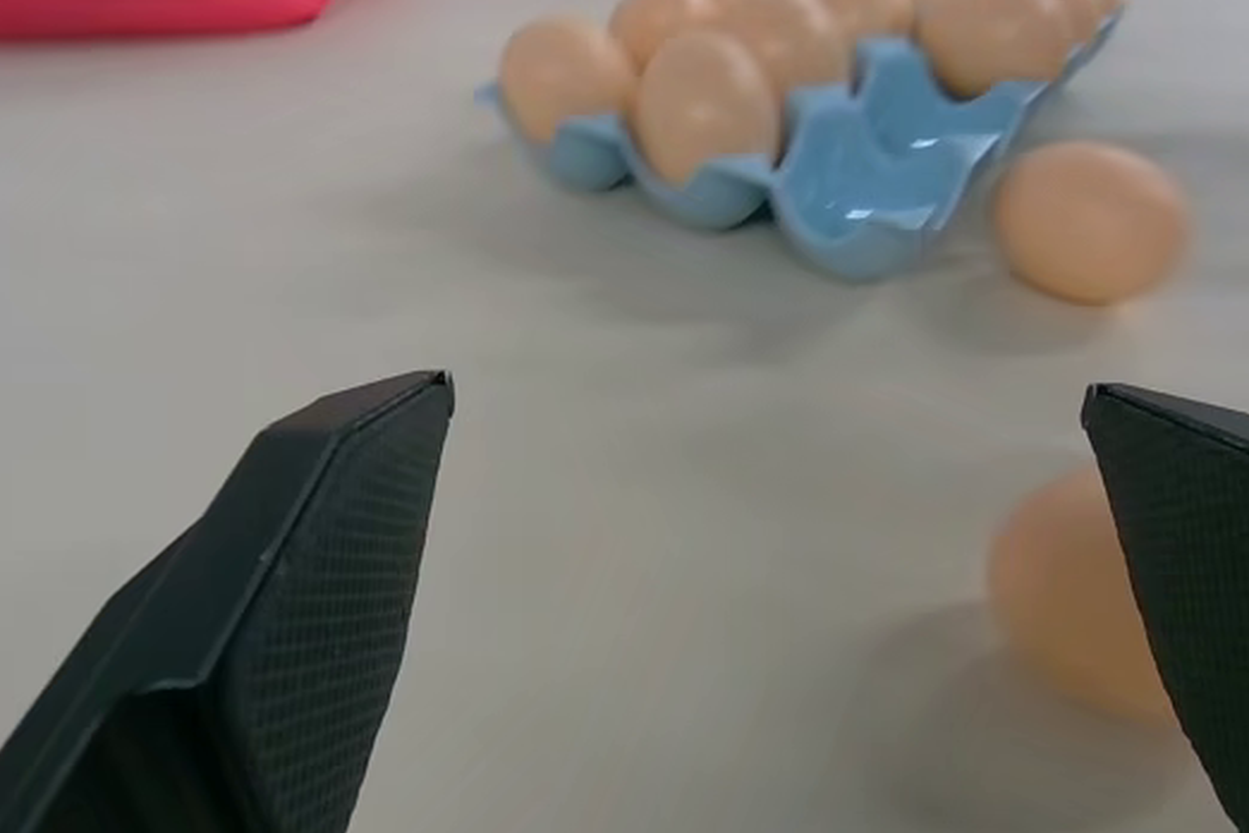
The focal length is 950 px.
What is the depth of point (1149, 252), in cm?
22.3
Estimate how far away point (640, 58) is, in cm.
29.2
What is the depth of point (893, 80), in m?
0.29
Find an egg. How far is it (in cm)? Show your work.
Pixel: (563, 70)
Edge pixels: (503, 97), (623, 48)
Apparent size = sqrt((623 - 503)^2 + (97 - 48)^2) = 130 px
Physical size: about 3.7 cm
Distance = focal length * physical size / apparent size = 950 * 3.7 / 130 = 27.0 cm
